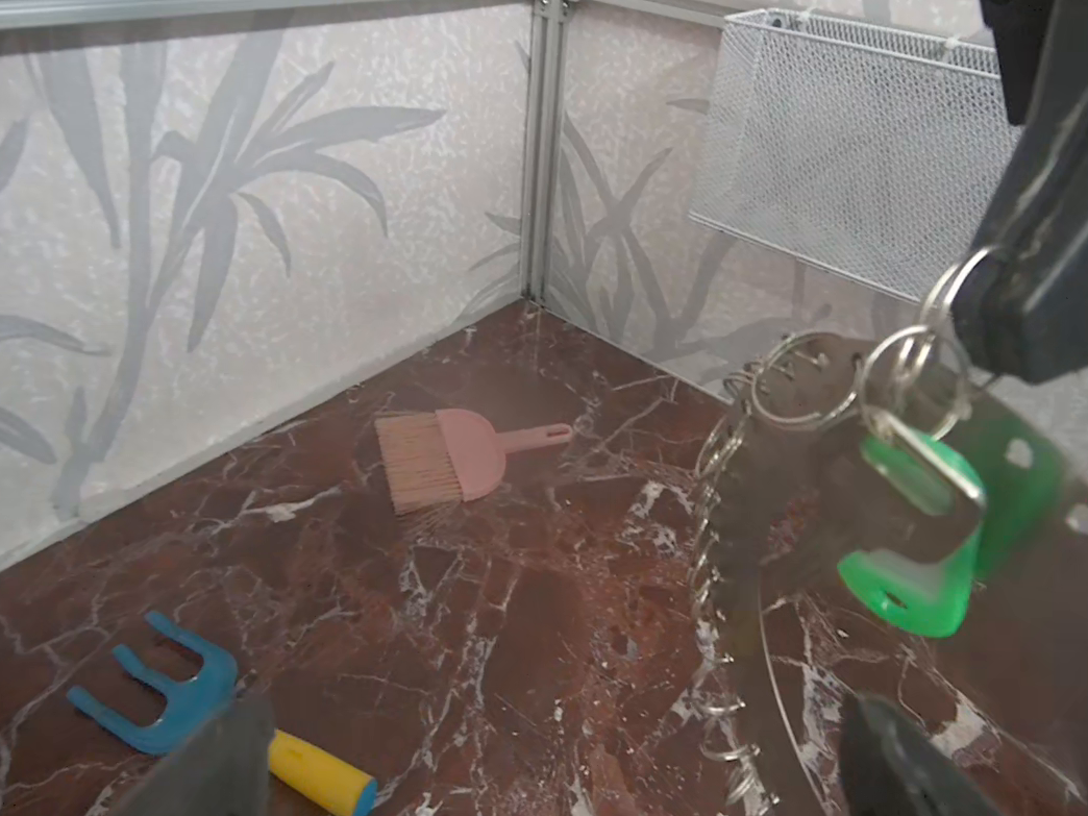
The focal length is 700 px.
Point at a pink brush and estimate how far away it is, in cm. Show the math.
Pixel: (453, 462)
Edge pixels: (383, 468), (572, 430)
Size in the image = √((572 − 383)² + (468 − 430)²) = 193 px
Physical size ≈ 19.7 cm
Distance from the camera = focal length × physical size / size in the image = 700 × 19.7 / 193 = 71.5 cm
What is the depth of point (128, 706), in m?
0.473
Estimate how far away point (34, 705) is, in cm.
46.9
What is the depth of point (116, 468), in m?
0.642
